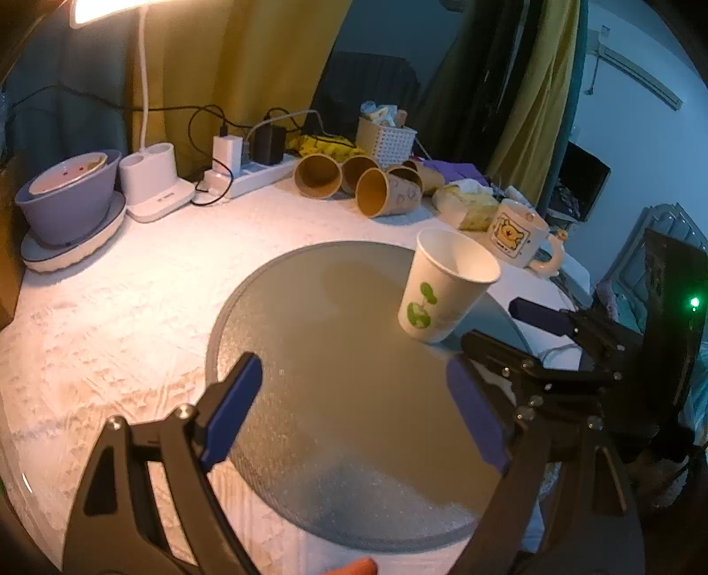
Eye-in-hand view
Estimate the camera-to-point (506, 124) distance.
approx. 84.8cm
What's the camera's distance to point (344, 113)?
approx. 60.9cm
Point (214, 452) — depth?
approx. 6.6cm
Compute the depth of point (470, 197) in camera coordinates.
approx. 42.3cm
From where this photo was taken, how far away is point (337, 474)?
approx. 13.4cm
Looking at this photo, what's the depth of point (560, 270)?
approx. 41.7cm
